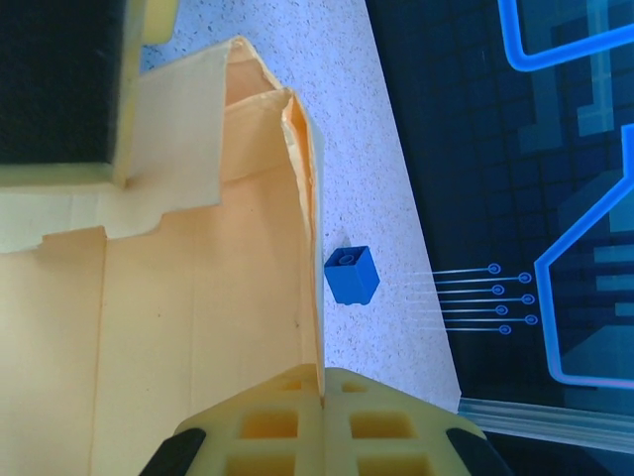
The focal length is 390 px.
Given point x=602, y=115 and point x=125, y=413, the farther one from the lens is point x=602, y=115.
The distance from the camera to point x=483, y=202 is 54 centimeters.
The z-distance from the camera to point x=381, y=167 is 47 centimeters.
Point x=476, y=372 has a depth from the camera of 67 centimeters.
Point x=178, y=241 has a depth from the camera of 14 centimeters.
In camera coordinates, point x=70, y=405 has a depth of 15 centimeters.
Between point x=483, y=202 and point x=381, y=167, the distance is 18 centimeters.
